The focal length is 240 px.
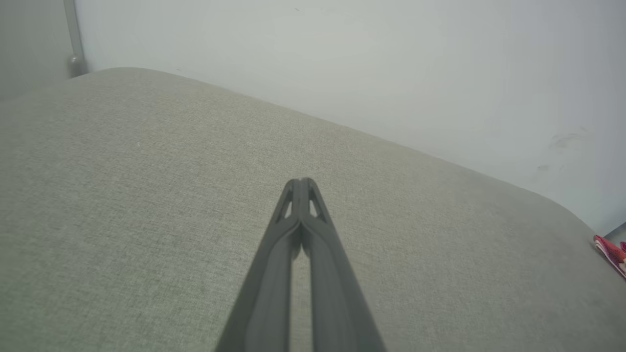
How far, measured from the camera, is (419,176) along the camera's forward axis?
39.8 centimetres

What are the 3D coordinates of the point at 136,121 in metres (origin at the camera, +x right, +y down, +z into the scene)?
(-0.218, -0.057, 0.289)

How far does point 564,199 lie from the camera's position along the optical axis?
76.7 centimetres

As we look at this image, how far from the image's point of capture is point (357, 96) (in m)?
0.646

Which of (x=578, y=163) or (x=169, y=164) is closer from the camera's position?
(x=169, y=164)

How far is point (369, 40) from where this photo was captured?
57.2 centimetres

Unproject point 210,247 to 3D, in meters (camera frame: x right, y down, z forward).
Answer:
(-0.084, 0.065, 0.195)

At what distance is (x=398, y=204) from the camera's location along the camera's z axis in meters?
0.314

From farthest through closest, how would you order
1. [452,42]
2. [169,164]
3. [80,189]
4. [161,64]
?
[161,64]
[452,42]
[169,164]
[80,189]

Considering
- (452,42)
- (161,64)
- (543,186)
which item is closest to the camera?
(452,42)

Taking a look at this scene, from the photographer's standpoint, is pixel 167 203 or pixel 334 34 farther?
pixel 334 34

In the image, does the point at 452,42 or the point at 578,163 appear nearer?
the point at 452,42

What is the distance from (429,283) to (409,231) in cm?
6.2

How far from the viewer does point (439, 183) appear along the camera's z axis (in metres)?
0.400

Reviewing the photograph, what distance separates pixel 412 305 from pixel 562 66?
2.417 feet

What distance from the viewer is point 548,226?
0.411 meters

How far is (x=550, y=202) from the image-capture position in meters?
0.533

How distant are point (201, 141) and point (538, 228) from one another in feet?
1.784

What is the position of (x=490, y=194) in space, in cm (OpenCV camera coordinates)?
(32.9, 4.9, 43.3)

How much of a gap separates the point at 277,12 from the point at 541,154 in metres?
0.847

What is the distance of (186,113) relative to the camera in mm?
338

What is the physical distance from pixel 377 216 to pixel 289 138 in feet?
0.571

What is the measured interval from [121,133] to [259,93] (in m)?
0.440
